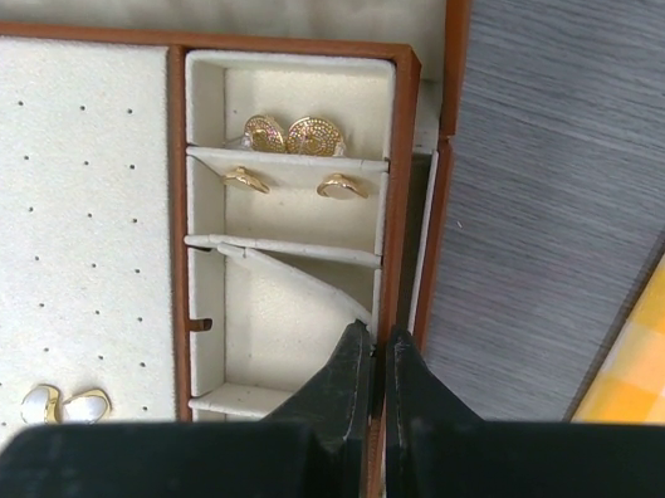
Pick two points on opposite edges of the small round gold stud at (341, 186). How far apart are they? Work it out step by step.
True span ≈ 1.2 cm
Edge pixels: (318, 186), (363, 186)
Span in pixels = 363 − 318 = 45 px
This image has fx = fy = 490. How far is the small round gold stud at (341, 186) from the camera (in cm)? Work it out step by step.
Distance = focal length × true span ÷ span in pixels = 490 × 1.2 ÷ 45 = 13.1 cm
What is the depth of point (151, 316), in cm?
14.0
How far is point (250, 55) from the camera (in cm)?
12.3
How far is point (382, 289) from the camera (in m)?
0.13
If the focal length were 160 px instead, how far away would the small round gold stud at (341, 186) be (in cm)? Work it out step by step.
Distance = focal length × true span ÷ span in pixels = 160 × 1.2 ÷ 45 = 4.3 cm
